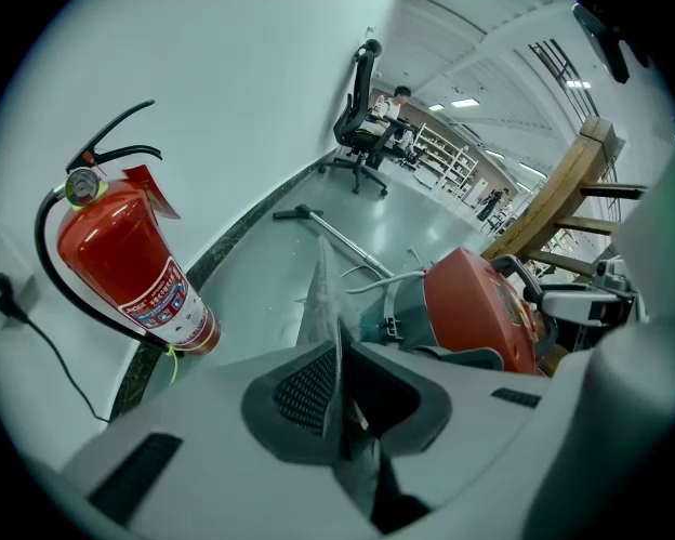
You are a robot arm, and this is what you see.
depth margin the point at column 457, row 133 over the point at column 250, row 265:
3.50m.
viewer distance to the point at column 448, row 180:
4.89m.
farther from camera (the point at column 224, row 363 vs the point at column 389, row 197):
The point at column 389, row 197.
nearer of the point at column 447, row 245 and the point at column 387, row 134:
The point at column 387, row 134.
